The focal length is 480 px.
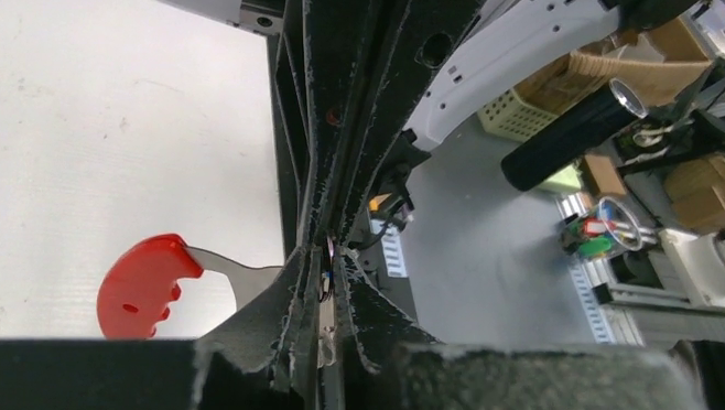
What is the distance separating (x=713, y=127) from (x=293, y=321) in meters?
3.545

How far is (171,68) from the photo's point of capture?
534mm

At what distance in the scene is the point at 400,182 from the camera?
1.765 ft

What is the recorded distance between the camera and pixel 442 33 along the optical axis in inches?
5.12

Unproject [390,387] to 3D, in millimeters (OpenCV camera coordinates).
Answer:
(2, 16, 42)

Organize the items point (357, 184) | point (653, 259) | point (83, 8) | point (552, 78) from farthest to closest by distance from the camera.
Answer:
point (653, 259) → point (552, 78) → point (83, 8) → point (357, 184)

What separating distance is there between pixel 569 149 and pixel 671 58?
0.282 m

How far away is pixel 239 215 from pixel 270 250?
49mm

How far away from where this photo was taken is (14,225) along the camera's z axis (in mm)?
366

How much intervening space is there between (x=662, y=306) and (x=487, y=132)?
43.1cm

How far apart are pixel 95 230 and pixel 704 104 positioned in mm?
3581

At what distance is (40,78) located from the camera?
1.438 feet

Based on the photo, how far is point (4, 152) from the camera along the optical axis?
387mm

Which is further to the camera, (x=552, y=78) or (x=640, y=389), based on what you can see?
(x=552, y=78)

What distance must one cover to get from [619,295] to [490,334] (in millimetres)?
307

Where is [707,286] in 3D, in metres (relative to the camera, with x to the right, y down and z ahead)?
(0.637, 0.149, 0.920)

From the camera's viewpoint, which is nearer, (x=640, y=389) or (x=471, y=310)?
(x=640, y=389)

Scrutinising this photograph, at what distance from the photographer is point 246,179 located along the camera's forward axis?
20.37 inches

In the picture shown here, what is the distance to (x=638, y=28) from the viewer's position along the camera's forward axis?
39.3 cm

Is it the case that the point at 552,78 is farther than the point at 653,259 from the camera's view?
No

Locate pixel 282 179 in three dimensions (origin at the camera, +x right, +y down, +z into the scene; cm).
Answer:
(-9.3, -3.0, 54.6)

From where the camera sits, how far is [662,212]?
3.404 metres

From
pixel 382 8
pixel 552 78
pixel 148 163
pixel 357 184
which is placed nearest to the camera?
pixel 382 8
